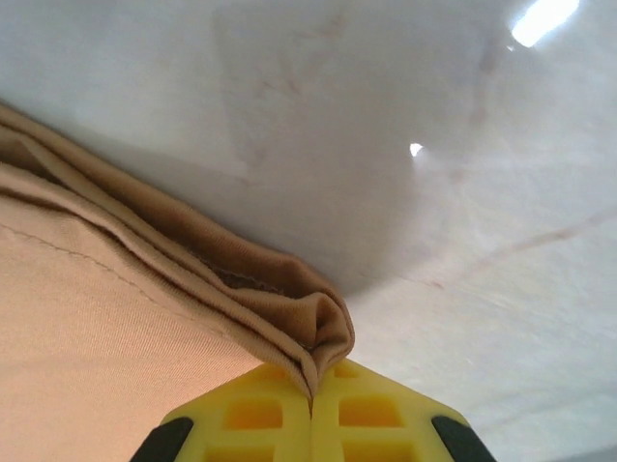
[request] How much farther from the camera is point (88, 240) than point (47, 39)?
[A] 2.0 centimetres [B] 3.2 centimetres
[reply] A
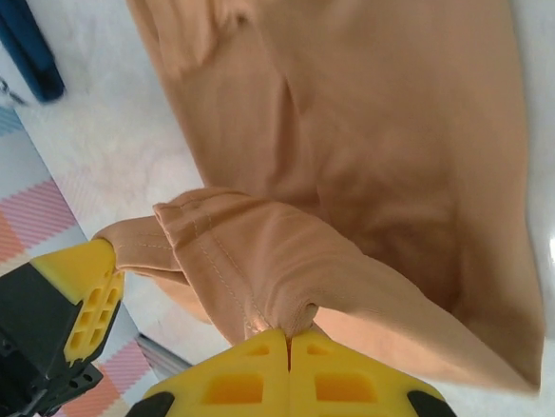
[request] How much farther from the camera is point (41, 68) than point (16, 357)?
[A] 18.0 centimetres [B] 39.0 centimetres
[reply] A
